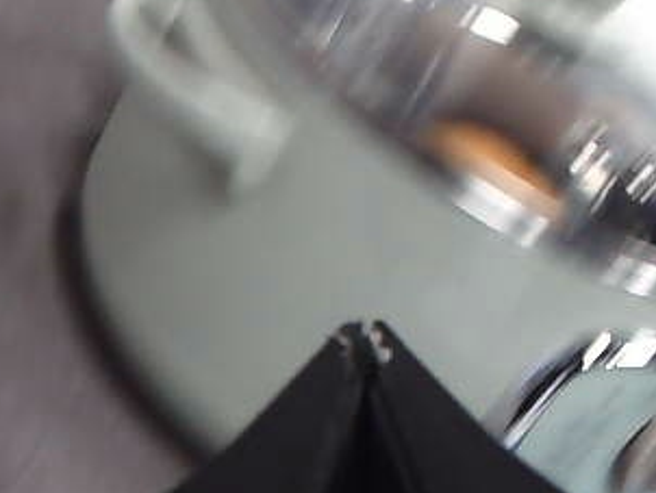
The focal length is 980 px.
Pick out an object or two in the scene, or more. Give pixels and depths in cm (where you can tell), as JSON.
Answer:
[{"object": "potato", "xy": [489, 148], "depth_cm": 39.2}, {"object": "steamer", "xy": [370, 285], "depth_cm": 27.1}, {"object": "lid", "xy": [520, 98]}]

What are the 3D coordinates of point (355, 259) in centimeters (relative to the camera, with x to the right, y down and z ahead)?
(0.7, 0.4, 27.0)

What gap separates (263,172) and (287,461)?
185mm

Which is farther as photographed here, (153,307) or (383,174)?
(153,307)

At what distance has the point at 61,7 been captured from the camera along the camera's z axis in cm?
55.1

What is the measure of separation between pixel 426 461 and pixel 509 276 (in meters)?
0.173

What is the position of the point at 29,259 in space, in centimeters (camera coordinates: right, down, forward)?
(-11.0, 0.4, 37.3)

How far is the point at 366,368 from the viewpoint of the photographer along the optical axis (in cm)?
11.6

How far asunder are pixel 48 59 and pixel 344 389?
427mm

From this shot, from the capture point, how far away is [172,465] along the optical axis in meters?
0.328

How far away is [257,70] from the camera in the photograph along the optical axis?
27.9 centimetres

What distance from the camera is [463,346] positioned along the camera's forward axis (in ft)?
0.893

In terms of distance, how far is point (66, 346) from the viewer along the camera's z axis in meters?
0.347

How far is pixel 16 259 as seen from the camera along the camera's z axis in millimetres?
369

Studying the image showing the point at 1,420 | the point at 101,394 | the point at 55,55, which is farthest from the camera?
the point at 55,55

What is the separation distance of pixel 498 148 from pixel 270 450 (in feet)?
1.030

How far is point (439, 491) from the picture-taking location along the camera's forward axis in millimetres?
88

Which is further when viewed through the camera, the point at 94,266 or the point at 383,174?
the point at 94,266
